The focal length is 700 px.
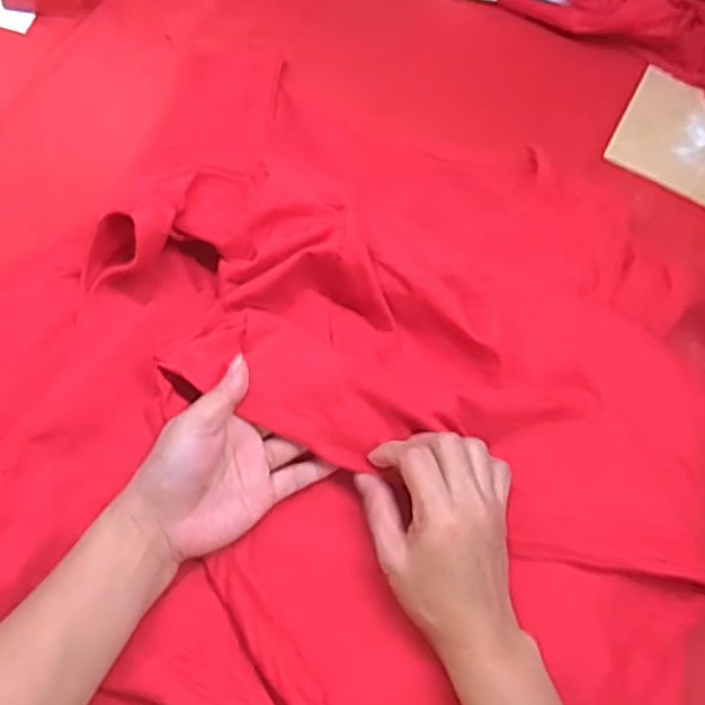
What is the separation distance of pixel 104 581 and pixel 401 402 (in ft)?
0.694

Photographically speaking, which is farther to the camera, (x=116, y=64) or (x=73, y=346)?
(x=116, y=64)

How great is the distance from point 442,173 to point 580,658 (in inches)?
14.18

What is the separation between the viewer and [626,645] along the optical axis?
462mm

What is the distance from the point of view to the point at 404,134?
23.83 inches

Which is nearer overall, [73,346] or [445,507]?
[445,507]

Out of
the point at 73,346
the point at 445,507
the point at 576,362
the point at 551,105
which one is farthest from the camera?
the point at 551,105

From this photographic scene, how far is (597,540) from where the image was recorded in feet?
1.557

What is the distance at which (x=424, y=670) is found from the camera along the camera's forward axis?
0.425m

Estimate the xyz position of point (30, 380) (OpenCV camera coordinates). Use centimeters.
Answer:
(-21.8, 1.9, 44.6)

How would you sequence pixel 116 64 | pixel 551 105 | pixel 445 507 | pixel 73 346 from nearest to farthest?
pixel 445 507 < pixel 73 346 < pixel 116 64 < pixel 551 105

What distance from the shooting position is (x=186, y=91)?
1.914 ft

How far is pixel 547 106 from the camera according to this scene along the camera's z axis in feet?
2.109

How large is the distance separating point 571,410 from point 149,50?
18.15 inches

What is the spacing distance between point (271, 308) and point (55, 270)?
0.560ft

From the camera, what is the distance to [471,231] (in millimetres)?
547

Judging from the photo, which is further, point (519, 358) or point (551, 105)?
point (551, 105)

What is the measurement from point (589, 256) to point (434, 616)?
297mm

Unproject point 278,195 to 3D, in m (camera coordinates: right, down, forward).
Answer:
(-0.053, -0.110, 0.475)

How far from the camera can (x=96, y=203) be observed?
1.718 ft

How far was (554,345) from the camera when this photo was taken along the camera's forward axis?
1.671 feet

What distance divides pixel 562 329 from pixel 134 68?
417 mm

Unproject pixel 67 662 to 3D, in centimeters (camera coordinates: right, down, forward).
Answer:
(-14.8, 15.9, 35.4)
